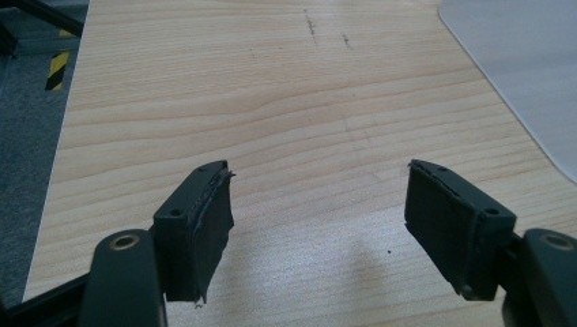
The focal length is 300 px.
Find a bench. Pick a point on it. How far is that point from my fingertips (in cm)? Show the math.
Where the fingertips would meet: at (315, 180), depth ≈ 11.2 cm
Bench: at (260, 102), depth ≈ 16.2 cm
Ahead = object depth - fingertip depth = 16.2 - 11.2 = 5.0 cm
Right of the fingertips ≈ -2.5 cm
Down from the fingertips ≈ -4.0 cm
Total distance = sqrt(ahead^2 + right^2 + down^2) = sqrt(5.0^2 + (-2.5)^2 + (-4.0)^2) = 6.9 cm
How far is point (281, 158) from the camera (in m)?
0.144
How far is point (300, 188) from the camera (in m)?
0.135
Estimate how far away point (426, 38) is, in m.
0.197
